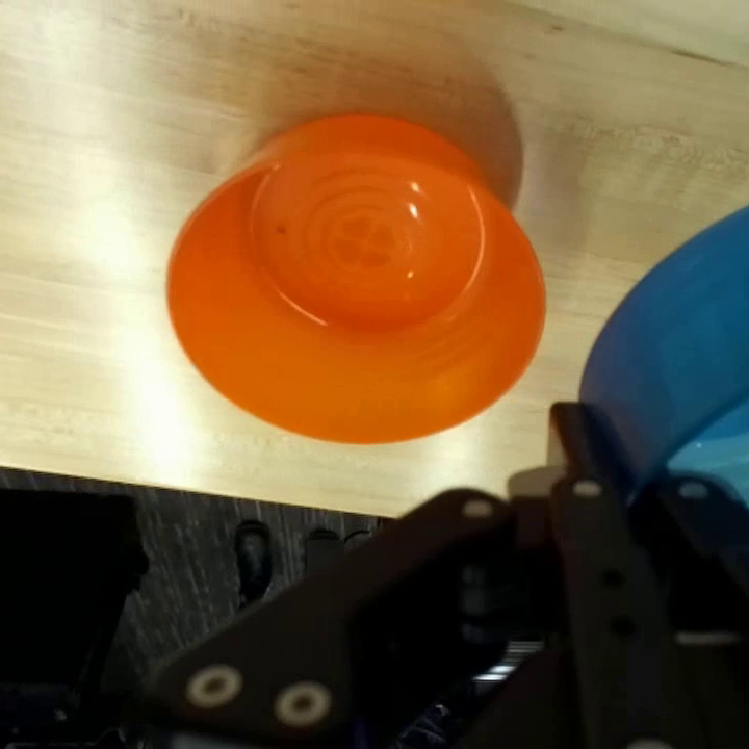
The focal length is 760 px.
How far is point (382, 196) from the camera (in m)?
0.267
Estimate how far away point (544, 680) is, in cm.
8.8
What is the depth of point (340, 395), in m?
0.297
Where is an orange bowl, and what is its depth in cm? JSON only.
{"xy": [357, 282], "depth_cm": 29.2}
